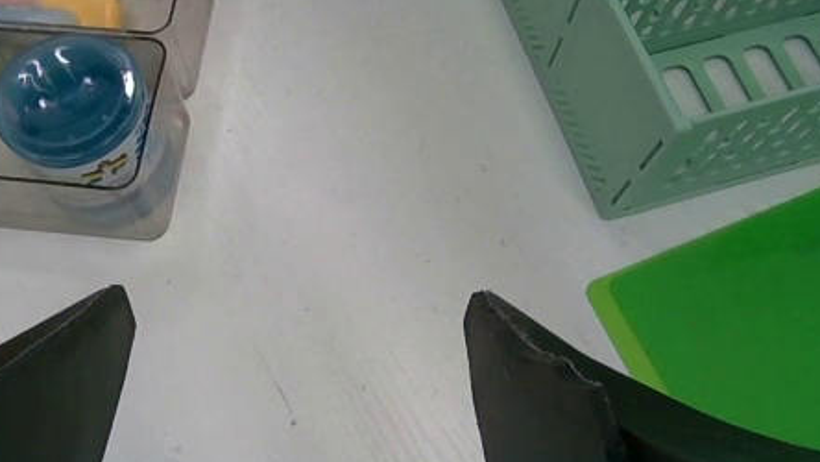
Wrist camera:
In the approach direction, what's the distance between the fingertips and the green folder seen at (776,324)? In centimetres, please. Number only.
9.5

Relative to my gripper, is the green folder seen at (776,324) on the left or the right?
right

